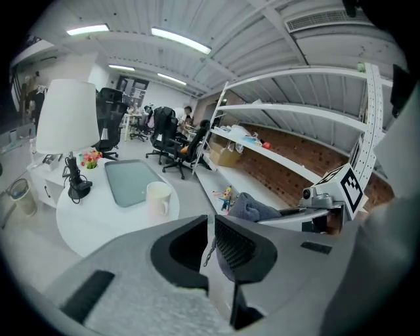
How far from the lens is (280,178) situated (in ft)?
3.859

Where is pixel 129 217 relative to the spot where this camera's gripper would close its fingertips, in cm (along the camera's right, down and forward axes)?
(-26.4, 10.8, 13.6)

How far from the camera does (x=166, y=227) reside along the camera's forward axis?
74 mm

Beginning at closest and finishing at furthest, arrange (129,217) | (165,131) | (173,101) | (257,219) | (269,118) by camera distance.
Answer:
(257,219)
(129,217)
(269,118)
(165,131)
(173,101)

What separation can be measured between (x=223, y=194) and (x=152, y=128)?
3.028 meters

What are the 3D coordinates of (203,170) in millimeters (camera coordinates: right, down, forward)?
(-132, 70, 2150)

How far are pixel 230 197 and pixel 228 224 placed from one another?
145.0 cm

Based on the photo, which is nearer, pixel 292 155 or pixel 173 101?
pixel 292 155

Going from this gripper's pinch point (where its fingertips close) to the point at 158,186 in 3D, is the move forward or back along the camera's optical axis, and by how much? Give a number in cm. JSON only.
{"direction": "forward", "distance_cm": 21.0}

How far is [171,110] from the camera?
1.599m

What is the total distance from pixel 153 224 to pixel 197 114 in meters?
5.242

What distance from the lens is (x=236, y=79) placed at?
2.176 m

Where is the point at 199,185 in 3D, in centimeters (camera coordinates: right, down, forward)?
(-19.4, 33.4, 178.5)

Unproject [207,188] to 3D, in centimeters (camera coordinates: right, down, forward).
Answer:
(-3.3, 32.7, 152.8)

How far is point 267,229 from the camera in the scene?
61 millimetres

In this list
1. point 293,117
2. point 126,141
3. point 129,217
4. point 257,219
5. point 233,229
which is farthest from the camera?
point 126,141

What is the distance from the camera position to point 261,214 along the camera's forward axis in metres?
0.123

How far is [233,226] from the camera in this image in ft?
0.263

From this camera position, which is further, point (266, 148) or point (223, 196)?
point (223, 196)

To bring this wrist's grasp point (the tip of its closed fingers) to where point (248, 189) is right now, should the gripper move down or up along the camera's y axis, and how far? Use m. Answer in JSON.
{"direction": "down", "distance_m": 0.175}

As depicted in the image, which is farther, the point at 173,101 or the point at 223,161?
the point at 173,101

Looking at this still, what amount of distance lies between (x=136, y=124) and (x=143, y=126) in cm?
22.0

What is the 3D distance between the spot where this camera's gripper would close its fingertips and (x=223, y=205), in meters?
1.234

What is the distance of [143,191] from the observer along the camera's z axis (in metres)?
0.369

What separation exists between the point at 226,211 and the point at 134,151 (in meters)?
2.333

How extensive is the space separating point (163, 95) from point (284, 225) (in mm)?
6327

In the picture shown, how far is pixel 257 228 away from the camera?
69 millimetres
